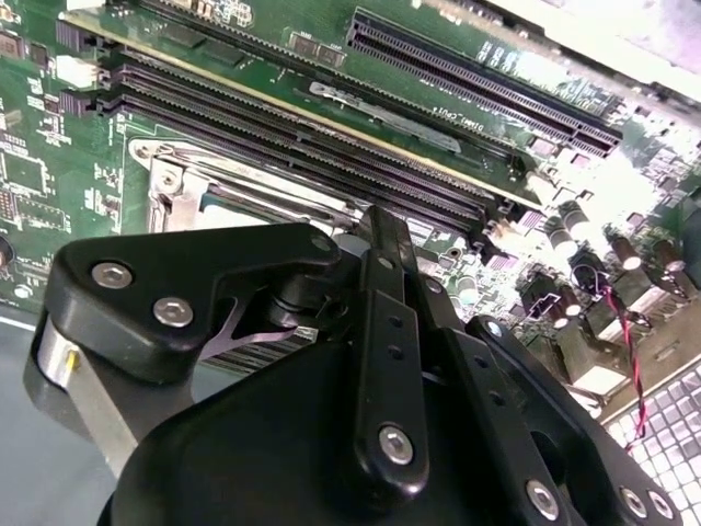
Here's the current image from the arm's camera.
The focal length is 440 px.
- pixel [271, 27] camera depth: 130mm
- pixel [561, 392] / pixel [271, 27] distance: 128mm
- measured distance pixel [458, 352] to pixel [60, 378]: 75mm
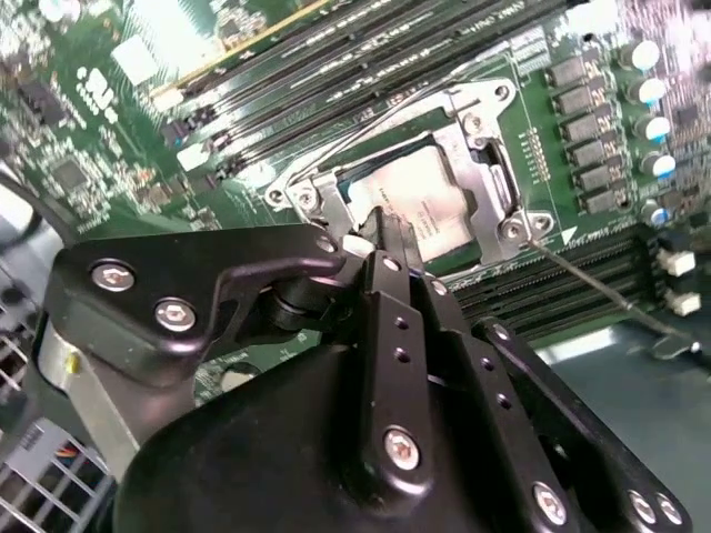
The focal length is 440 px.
- pixel [707, 359] camera depth: 170mm
- pixel [104, 64] / pixel [707, 359] distance: 255mm
- measured distance pixel [600, 340] to pixel [703, 120]: 99mm
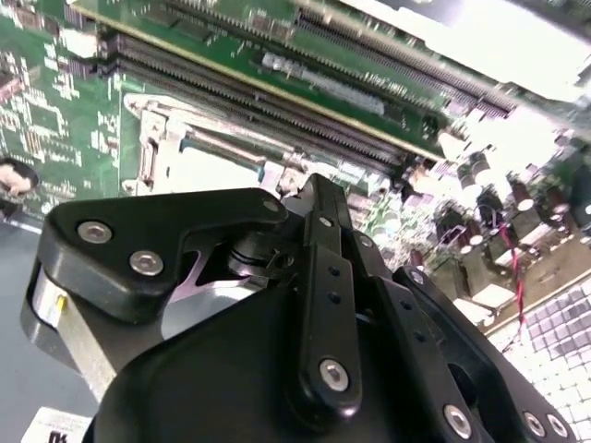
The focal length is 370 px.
- pixel [127, 364] camera depth: 63mm
- pixel [445, 56] / pixel [102, 378] distance: 89mm
- measured distance pixel [220, 379] to pixel [174, 271]: 24mm
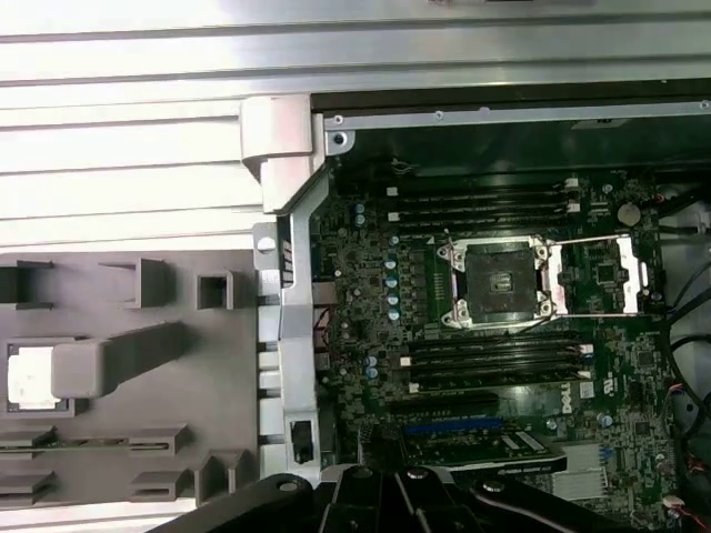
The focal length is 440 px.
- pixel [296, 302] camera depth: 225mm
- pixel [228, 450] / pixel [577, 46] distance: 469mm
- measured distance pixel [554, 416] to pixel [359, 205]: 239mm
